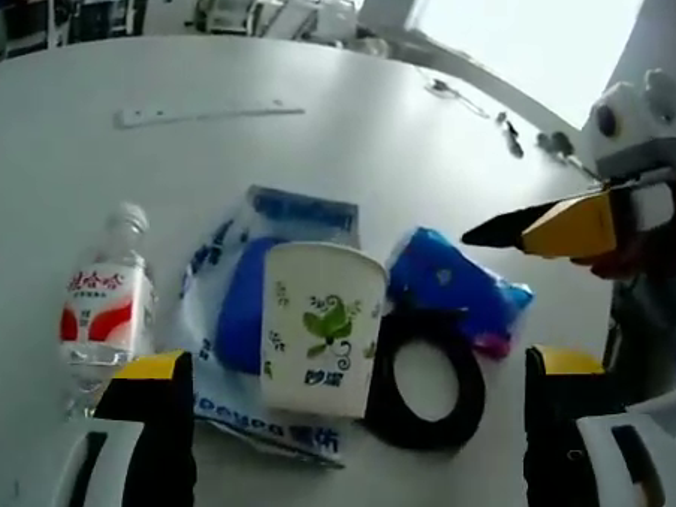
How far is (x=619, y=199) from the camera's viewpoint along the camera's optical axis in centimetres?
10.7

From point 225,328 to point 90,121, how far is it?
346mm

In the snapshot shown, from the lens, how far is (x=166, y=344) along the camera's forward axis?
17.3 centimetres

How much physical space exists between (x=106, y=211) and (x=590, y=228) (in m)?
0.334

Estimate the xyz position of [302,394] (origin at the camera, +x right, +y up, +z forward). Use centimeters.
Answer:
(-1.6, -6.3, 13.2)

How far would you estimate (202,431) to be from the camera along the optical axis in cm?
14.6

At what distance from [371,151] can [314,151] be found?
0.320 feet

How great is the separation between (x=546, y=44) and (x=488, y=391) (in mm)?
2416

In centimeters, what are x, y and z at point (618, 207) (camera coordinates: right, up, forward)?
(13.4, 1.8, 10.7)

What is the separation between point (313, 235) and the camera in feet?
0.883

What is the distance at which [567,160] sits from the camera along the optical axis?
110.3cm

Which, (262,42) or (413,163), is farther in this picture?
(262,42)

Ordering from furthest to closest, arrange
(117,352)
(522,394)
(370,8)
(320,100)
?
(370,8) > (320,100) > (522,394) > (117,352)

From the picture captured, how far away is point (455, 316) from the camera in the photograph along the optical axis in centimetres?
24.3

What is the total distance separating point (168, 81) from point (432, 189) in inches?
18.55

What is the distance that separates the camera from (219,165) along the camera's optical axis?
314mm

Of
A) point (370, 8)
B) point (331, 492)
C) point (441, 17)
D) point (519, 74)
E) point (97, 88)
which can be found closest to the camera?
point (331, 492)

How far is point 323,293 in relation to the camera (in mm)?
148

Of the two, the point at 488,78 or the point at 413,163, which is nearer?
the point at 413,163

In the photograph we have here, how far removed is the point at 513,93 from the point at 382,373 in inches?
91.77

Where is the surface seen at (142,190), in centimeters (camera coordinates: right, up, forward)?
(-18.3, 5.4, 25.2)

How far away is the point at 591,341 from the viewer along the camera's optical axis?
0.970 ft

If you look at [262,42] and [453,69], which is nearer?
[262,42]
